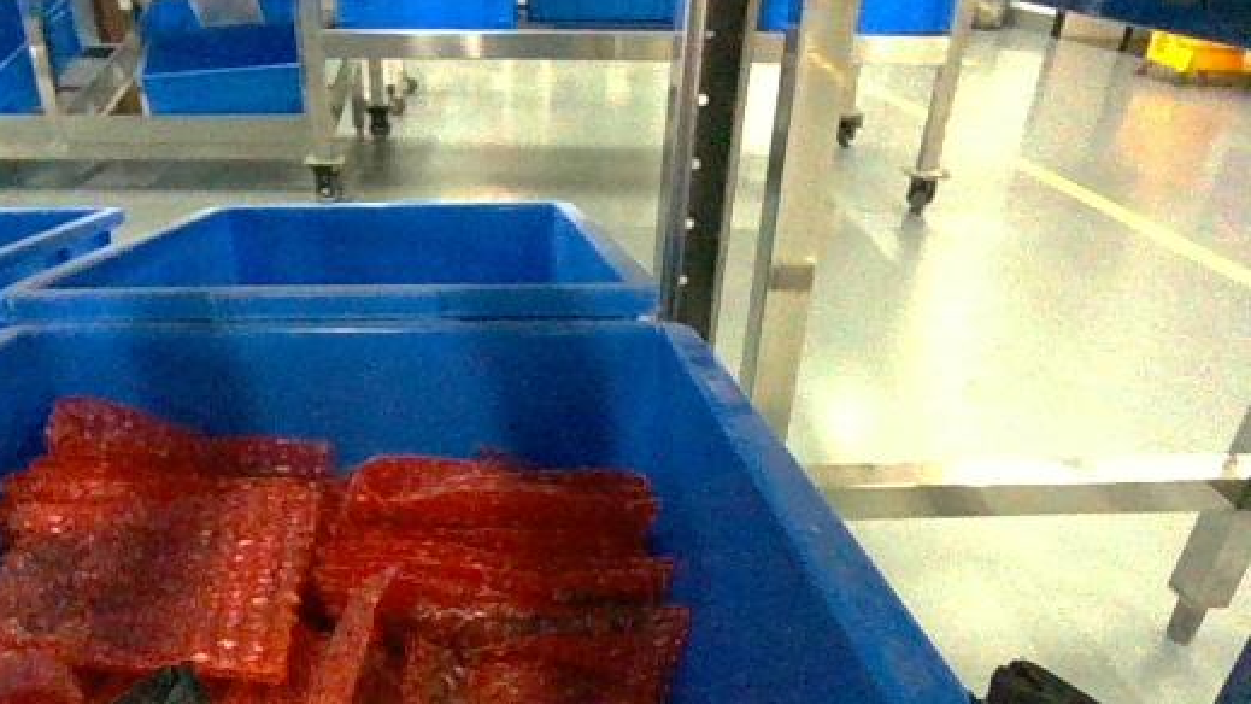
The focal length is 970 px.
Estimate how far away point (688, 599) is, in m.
0.387
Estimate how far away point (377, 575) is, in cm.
37.9
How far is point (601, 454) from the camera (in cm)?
50.2
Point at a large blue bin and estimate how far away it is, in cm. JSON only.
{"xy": [290, 261], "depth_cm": 93.4}
